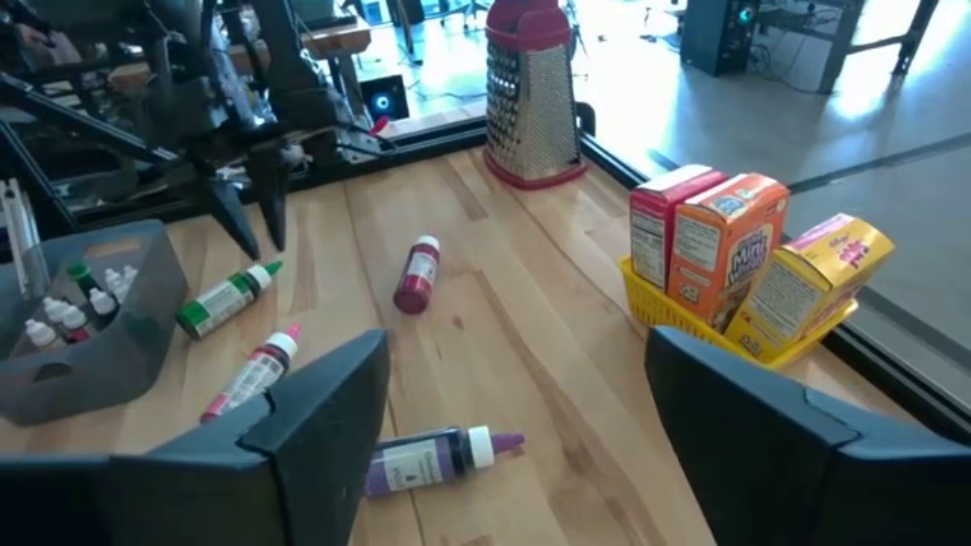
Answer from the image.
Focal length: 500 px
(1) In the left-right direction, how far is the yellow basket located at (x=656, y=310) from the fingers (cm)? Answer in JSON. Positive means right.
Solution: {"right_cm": 13.7}
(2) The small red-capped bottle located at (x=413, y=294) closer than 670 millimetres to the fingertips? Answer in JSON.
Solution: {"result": true}
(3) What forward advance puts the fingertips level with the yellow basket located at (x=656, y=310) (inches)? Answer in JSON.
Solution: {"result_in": 11.3}
